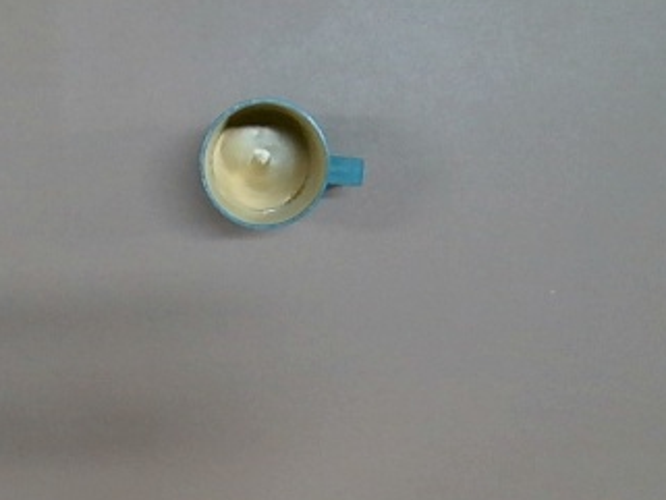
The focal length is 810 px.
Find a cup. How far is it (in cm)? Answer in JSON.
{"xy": [268, 167], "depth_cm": 59.2}
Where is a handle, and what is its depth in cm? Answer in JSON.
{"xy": [343, 169], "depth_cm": 53.1}
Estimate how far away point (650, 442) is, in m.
0.629
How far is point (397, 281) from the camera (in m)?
0.613
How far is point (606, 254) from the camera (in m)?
0.601
